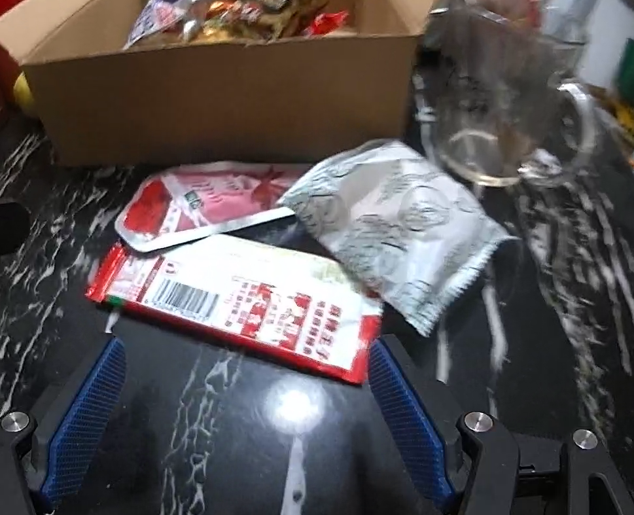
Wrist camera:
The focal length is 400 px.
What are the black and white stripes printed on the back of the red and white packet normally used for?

They are a barcode, which is scanned to identify the product, such as at a checkout.

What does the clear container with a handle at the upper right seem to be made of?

Clear glass or plastic

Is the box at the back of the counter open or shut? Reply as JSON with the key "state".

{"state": "open"}

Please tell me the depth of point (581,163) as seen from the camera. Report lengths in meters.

Around 0.171 m.

